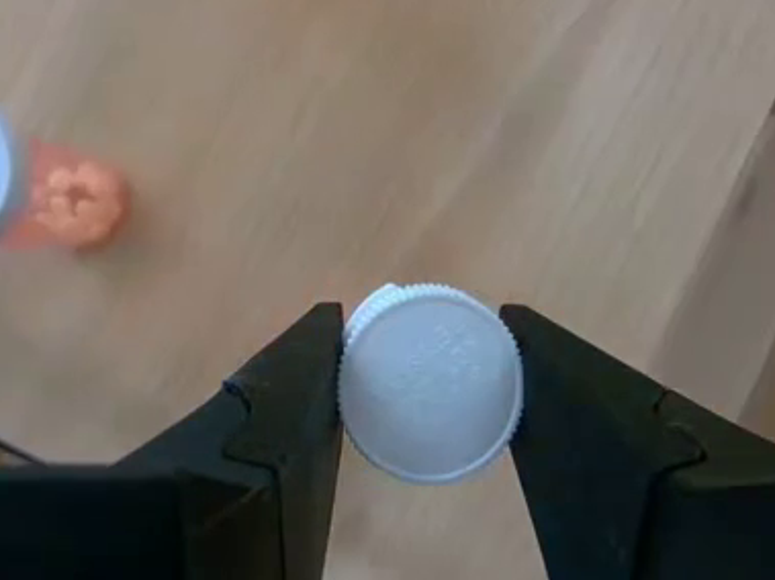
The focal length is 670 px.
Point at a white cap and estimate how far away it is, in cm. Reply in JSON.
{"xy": [430, 387], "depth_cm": 8.4}
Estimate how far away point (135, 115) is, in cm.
16.1
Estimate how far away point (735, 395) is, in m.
0.307
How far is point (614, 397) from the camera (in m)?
0.073
